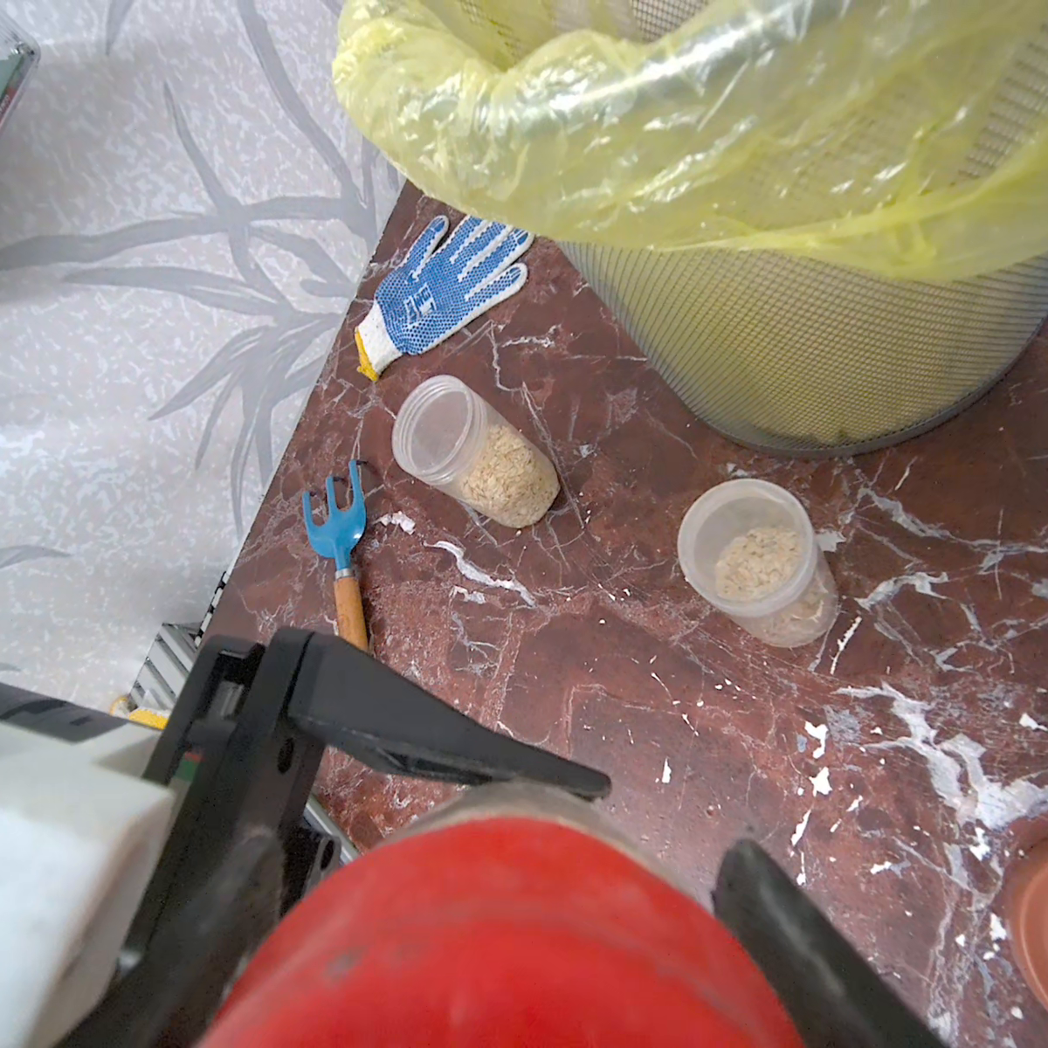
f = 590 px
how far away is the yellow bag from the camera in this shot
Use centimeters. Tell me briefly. The yellow bag sits about 14.2 cm away.
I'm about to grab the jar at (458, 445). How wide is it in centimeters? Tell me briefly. Looks like 5.9 cm.
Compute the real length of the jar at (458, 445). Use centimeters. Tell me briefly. Maybe 12.7 cm.
